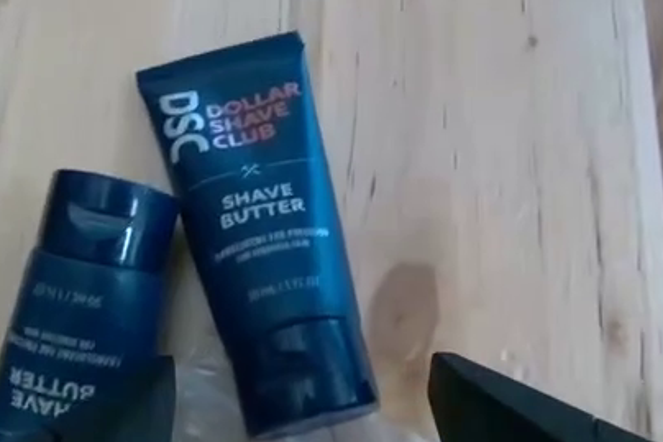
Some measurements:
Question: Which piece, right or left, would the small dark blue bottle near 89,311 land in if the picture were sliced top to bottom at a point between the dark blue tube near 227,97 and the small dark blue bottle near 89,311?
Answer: left

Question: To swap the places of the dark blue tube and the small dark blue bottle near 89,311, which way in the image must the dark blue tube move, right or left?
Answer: left

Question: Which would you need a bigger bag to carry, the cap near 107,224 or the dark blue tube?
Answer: the dark blue tube

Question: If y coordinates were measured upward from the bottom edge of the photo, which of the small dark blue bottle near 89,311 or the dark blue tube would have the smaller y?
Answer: the small dark blue bottle

